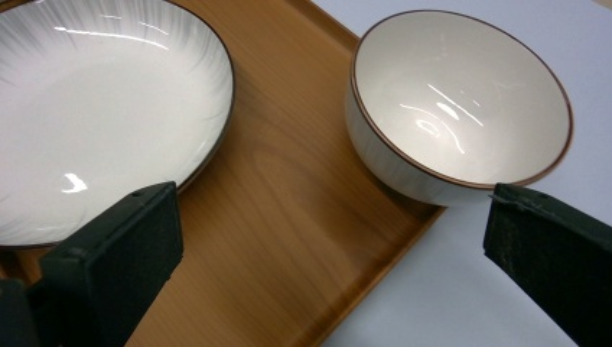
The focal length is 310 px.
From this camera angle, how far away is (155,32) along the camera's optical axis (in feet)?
0.757

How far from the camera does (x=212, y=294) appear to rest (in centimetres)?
16.6

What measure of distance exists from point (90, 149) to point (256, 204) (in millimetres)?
113

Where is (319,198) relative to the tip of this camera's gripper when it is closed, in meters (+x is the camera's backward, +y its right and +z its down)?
(-0.082, 0.000, 0.009)

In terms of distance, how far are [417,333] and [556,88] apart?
14.9 cm

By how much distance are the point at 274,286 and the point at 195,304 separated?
0.042m

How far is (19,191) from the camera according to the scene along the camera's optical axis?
18.3 cm

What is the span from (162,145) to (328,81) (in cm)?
12.6

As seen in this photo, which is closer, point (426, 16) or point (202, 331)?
point (202, 331)

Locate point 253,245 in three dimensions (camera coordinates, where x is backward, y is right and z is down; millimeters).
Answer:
(-179, -30, 41)

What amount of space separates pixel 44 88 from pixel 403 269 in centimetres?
26.6

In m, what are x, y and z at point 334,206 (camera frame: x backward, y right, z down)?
(-0.193, 0.017, 0.020)

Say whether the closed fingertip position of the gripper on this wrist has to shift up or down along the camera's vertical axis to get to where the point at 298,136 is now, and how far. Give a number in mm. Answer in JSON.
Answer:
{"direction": "up", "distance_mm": 31}

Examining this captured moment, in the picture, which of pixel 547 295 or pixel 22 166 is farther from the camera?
pixel 22 166

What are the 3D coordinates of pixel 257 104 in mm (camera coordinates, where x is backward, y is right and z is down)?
(-223, -34, -48)

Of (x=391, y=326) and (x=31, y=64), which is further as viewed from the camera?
(x=31, y=64)

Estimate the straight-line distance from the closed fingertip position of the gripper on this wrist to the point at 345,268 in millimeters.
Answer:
81

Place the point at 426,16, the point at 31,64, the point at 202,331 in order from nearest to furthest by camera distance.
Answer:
the point at 202,331
the point at 426,16
the point at 31,64

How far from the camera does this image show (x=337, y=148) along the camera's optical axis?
0.211 metres

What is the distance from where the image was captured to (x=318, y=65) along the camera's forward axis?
244 mm

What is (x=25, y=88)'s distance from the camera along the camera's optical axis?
21.2 cm

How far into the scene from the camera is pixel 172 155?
0.200 meters

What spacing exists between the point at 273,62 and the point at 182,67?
2.65 inches

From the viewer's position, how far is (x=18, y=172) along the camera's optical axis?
188 mm

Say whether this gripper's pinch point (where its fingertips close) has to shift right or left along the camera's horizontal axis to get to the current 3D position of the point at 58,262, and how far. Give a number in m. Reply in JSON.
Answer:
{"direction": "left", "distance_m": 0.051}

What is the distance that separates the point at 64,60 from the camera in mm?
223

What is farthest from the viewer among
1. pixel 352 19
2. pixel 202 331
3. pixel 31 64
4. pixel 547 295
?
pixel 352 19
